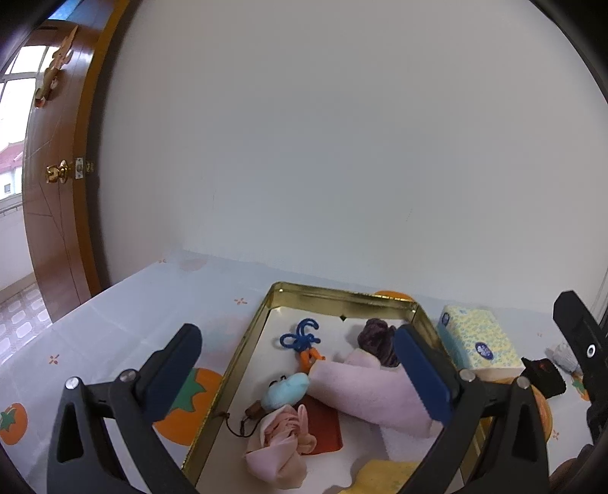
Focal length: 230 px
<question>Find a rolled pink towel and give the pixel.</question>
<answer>(x=380, y=391)</answer>
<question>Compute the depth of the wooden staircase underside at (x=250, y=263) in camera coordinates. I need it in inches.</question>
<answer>The camera can't see the wooden staircase underside from here.</answer>
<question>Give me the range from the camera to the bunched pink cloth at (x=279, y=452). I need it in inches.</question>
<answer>about 3.9 in</answer>
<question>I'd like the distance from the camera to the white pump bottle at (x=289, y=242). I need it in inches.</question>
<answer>I can't tell, because I don't see any white pump bottle.</answer>
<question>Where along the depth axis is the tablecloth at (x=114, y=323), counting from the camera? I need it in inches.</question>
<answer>about 8.8 in</answer>
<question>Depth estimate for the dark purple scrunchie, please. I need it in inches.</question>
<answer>about 8.8 in</answer>
